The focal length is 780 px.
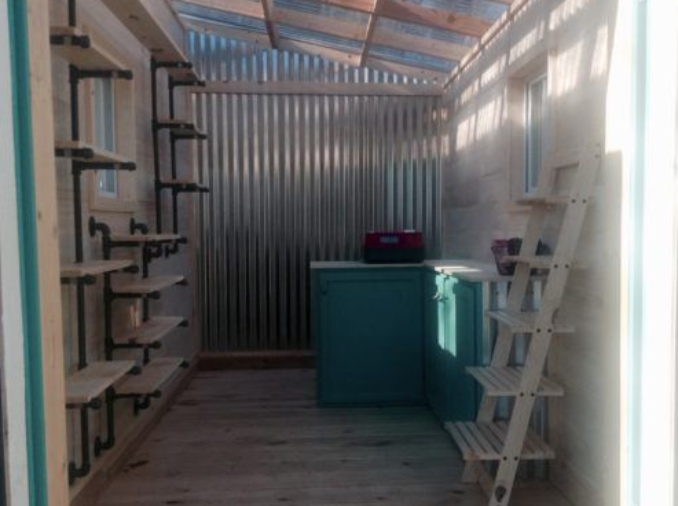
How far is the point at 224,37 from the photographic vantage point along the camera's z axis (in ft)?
20.1

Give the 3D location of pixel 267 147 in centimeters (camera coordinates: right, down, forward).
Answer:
(-57, -83, 618)

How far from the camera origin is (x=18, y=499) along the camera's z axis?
61.4 inches

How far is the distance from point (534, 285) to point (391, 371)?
160cm

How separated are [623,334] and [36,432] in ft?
4.16

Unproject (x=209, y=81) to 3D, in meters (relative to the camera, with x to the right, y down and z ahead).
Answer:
(-0.99, -1.32, 6.04)

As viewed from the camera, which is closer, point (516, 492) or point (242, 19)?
point (516, 492)

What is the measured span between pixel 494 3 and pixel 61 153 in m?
2.45

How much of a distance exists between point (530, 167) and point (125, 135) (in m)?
2.07

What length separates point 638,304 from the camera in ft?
5.31

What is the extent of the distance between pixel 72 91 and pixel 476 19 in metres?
2.36

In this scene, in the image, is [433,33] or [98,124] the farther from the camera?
[433,33]

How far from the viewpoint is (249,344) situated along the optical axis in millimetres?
6273

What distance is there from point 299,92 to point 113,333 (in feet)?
9.98

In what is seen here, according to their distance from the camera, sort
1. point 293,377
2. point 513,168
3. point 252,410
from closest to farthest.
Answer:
point 513,168
point 252,410
point 293,377

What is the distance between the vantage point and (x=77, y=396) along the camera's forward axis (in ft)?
8.55

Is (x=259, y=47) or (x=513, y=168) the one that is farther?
(x=259, y=47)

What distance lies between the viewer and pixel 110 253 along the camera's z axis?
3.62 metres

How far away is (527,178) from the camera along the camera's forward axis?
13.1ft

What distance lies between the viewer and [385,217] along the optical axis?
6.25 metres

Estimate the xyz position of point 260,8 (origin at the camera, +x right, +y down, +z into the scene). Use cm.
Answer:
(-52, -163, 524)

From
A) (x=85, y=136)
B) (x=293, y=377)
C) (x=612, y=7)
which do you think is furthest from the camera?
(x=293, y=377)

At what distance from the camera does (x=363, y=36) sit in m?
5.31
